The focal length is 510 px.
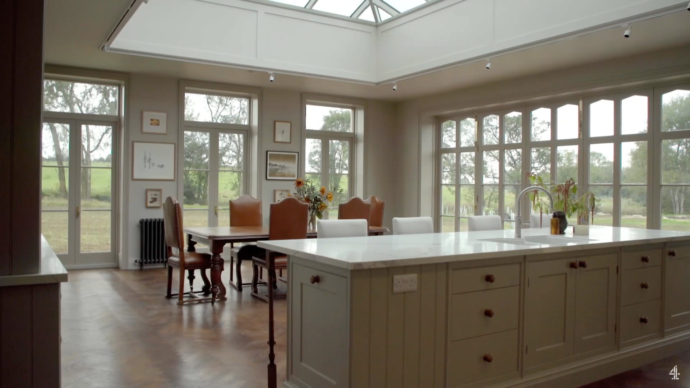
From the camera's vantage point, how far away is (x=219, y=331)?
14.0ft

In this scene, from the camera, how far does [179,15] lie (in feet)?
21.8

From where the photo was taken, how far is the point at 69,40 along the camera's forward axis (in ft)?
19.2

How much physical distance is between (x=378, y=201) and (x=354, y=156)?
2402 mm

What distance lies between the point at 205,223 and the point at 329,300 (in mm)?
6102

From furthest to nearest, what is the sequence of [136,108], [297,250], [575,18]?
[136,108] > [575,18] > [297,250]

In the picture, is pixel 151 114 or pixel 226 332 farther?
pixel 151 114

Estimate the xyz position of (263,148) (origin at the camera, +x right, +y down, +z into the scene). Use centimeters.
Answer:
(-134, -74, 845)

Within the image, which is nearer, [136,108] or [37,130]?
[37,130]

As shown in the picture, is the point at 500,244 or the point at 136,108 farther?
the point at 136,108

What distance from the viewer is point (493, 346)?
287 cm

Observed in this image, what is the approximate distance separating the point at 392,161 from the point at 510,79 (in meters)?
2.88

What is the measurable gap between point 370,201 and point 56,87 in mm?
4703

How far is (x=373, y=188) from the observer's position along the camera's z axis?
375 inches

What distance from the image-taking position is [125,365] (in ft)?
11.2

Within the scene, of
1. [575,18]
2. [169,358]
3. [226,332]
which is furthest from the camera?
[575,18]

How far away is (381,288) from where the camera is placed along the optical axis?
2480 mm

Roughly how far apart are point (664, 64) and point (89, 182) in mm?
7686

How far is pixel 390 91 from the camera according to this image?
344 inches

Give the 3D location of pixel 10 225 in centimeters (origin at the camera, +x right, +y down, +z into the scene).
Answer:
(-136, 13, 210)

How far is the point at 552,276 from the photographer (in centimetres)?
316

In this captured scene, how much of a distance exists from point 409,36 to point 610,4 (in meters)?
3.00

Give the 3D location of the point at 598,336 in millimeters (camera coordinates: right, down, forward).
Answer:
(1694, 954, 3436)
